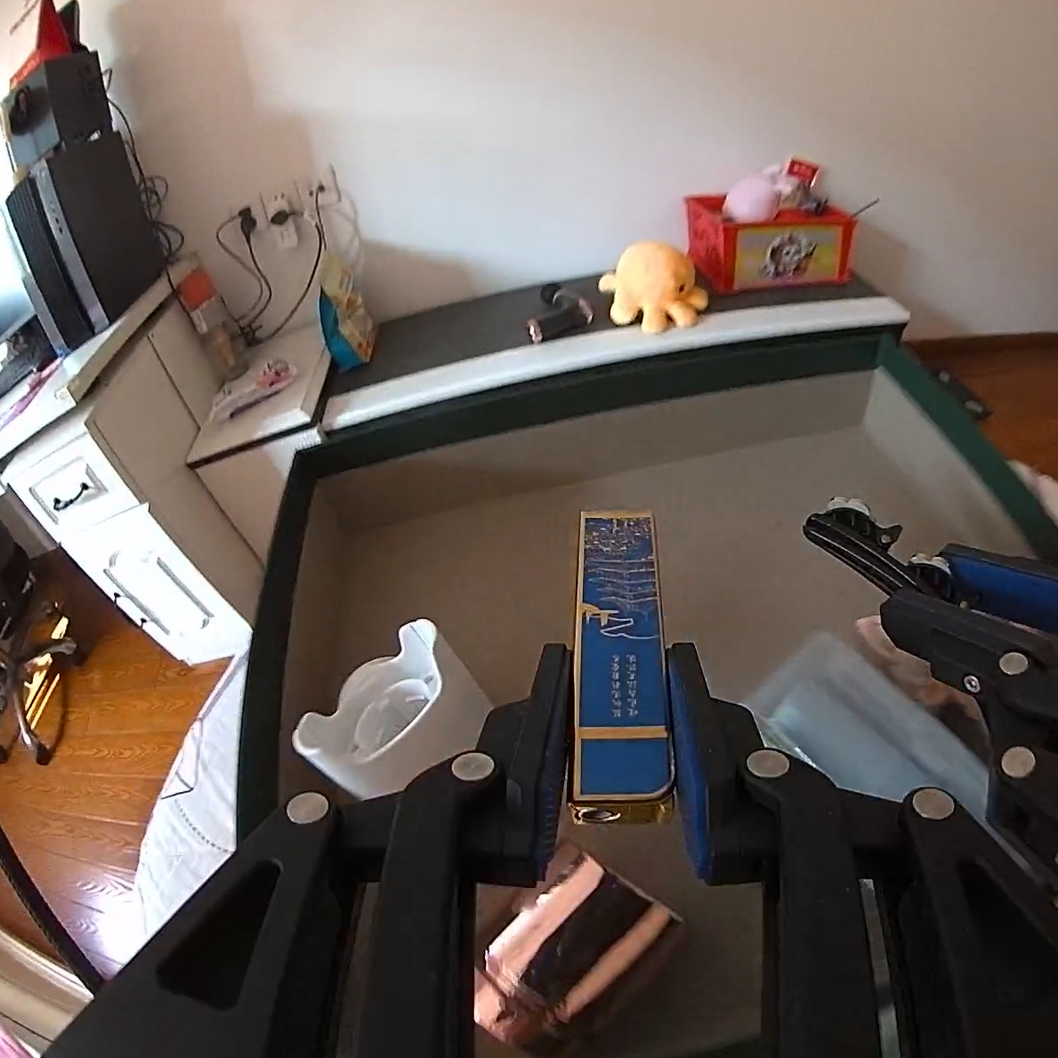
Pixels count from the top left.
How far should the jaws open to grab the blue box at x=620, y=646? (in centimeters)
1.9 cm
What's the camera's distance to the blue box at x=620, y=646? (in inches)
4.5 in
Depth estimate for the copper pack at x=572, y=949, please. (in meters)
0.100 m
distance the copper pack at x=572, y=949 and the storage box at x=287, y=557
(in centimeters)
17.9 cm
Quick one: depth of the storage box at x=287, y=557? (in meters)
0.197 m
